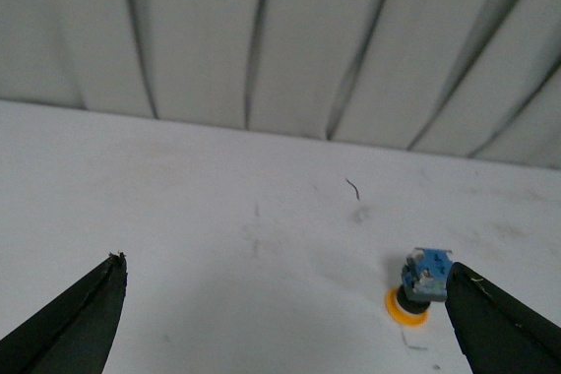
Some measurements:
Estimate the distance between the fingertips and the yellow button near 399,312. (in cm)
Answer: 30.1
